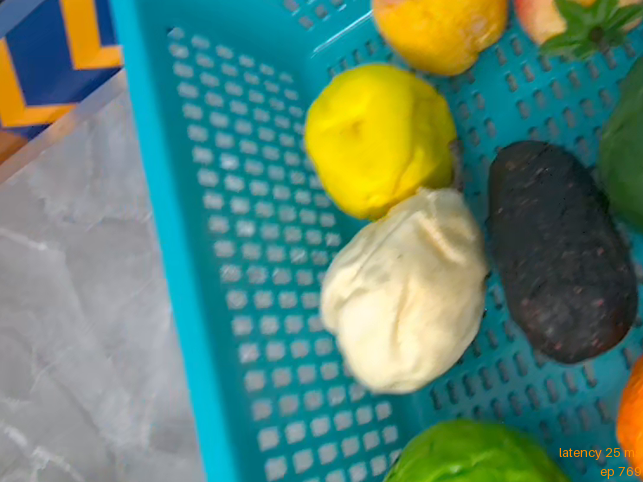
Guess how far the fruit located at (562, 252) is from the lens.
About 204 millimetres from the camera.
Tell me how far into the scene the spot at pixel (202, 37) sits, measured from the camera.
Around 302 millimetres.
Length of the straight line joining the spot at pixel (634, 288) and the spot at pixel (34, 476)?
The distance is about 404 millimetres.
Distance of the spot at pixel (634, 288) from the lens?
Estimated at 201 millimetres.
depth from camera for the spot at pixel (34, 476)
Estimated at 431 millimetres.
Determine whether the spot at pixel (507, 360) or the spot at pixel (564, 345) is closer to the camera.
The spot at pixel (564, 345).
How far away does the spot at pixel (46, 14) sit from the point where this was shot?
Roughly 433 millimetres from the viewpoint.
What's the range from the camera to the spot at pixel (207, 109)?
Depth: 281 millimetres.
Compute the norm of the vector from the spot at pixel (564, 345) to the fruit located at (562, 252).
Estimated: 33 millimetres.
